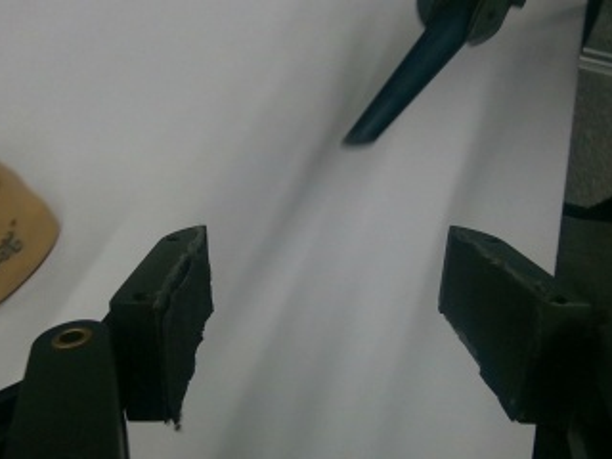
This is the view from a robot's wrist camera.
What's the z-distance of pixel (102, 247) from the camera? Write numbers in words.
Twenty-four centimetres
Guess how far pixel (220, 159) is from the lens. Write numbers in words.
Twenty-seven centimetres
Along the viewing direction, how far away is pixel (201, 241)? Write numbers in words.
Ten centimetres
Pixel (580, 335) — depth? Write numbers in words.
Seven centimetres
